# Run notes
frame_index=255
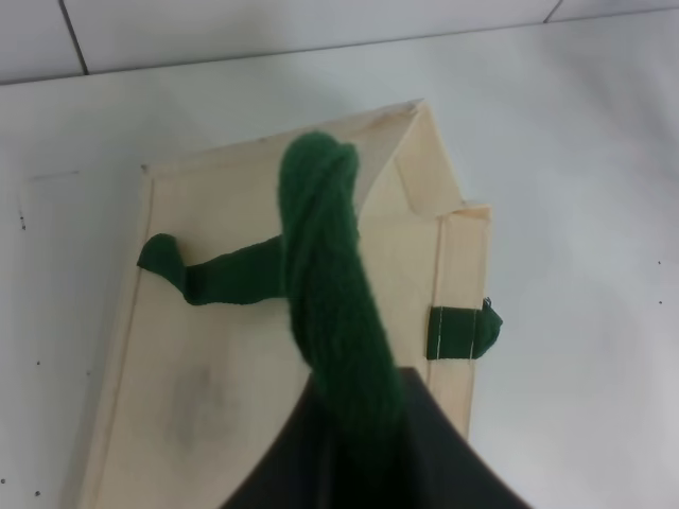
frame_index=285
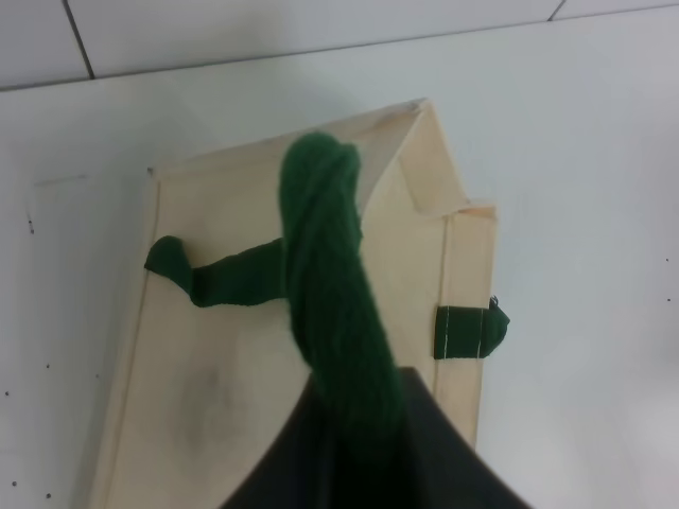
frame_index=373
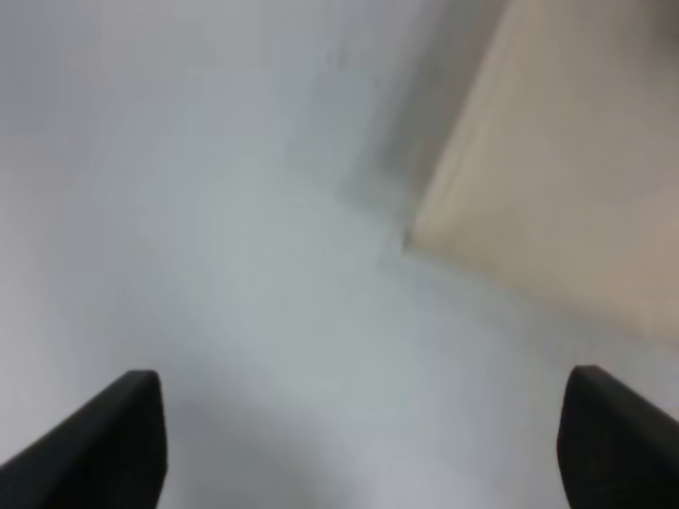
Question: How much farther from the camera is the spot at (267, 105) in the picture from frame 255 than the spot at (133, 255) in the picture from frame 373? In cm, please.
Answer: 12.6

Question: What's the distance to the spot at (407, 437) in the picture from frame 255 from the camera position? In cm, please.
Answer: 9.4

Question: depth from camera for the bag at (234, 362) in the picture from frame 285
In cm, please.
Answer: 39.6

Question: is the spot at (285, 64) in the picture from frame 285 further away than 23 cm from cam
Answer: Yes

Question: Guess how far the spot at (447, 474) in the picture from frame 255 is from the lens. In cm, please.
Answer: 8.5

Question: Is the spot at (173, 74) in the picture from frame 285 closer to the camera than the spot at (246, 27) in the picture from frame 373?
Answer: No

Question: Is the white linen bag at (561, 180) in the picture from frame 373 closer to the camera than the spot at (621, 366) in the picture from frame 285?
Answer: Yes

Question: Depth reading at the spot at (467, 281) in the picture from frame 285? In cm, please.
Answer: 45.1

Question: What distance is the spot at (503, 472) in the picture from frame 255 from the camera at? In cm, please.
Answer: 47.2

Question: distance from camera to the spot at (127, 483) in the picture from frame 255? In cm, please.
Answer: 41.3

